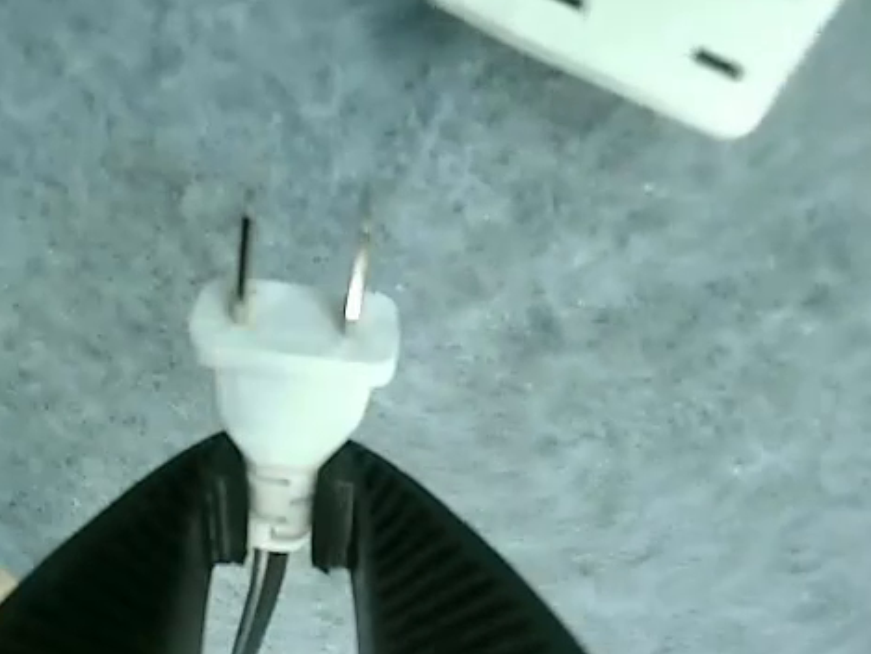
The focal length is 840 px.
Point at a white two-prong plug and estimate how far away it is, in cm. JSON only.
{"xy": [298, 361], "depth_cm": 10.4}
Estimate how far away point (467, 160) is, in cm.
14.4
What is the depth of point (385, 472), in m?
0.118
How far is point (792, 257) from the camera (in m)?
0.144
